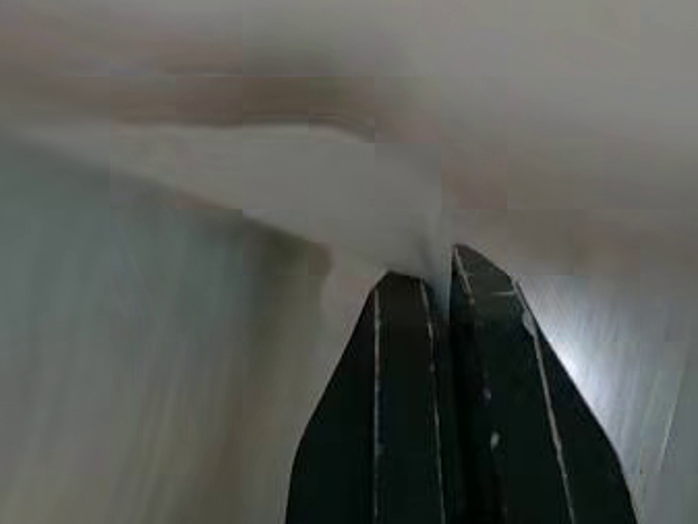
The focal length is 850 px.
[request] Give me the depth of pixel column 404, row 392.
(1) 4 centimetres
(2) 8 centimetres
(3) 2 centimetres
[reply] 2
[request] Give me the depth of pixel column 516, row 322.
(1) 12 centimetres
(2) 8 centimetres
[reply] 2
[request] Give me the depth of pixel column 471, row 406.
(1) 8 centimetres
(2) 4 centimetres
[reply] 1
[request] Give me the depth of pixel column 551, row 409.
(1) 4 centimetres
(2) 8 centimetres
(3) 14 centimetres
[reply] 2
